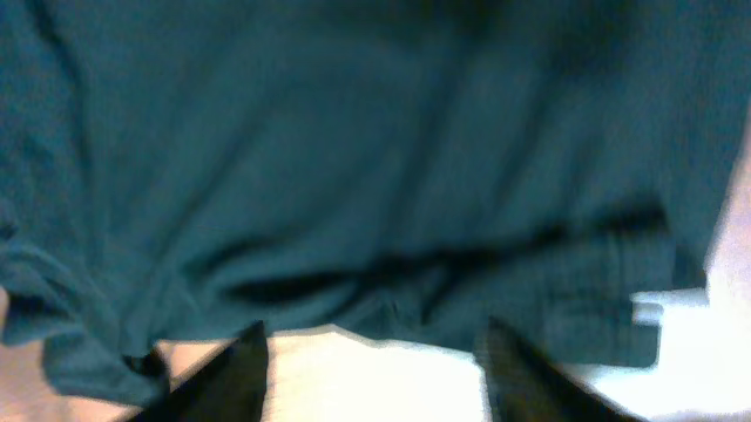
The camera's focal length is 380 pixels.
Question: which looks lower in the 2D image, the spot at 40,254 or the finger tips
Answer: the finger tips

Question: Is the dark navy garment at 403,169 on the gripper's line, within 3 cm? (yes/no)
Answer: yes

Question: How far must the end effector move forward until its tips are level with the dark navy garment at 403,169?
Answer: 121 mm

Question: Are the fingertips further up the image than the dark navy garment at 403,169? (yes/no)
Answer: no

